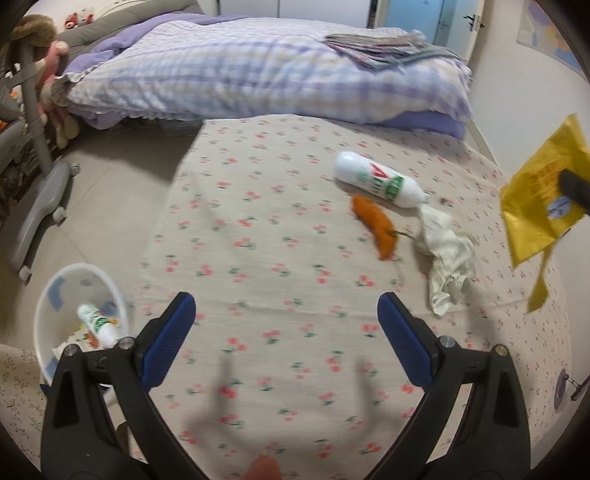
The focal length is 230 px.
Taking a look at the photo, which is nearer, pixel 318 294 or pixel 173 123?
pixel 318 294

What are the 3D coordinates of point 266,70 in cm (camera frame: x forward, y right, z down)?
(35.9, -3.8, -31.3)

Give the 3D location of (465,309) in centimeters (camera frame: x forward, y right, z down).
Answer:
(17.7, 19.2, 8.3)

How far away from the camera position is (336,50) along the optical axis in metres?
0.32

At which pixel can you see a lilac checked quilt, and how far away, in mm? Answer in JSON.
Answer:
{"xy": [258, 74], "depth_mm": 368}

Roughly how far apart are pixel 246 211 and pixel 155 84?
537 mm

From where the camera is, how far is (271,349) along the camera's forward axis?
16.2 cm

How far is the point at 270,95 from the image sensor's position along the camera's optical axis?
0.37 metres

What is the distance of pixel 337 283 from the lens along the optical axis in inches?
7.71

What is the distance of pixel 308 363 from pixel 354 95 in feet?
1.15

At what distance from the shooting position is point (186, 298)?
0.327 feet

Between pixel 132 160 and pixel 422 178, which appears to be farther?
pixel 132 160

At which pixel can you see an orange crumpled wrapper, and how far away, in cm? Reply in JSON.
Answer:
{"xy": [378, 227], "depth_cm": 21.5}

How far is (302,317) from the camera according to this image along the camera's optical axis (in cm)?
17.8

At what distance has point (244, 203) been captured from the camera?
24.2cm

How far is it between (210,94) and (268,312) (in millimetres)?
466

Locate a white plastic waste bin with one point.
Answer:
(48, 295)

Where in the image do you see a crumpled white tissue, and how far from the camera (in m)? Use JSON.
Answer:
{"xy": [448, 260], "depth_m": 0.176}

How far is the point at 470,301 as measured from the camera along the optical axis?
18.2 cm

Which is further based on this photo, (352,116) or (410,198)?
(352,116)

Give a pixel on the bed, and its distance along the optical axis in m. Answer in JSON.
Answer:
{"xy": [280, 259], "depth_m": 0.205}

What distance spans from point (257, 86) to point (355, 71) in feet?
0.63
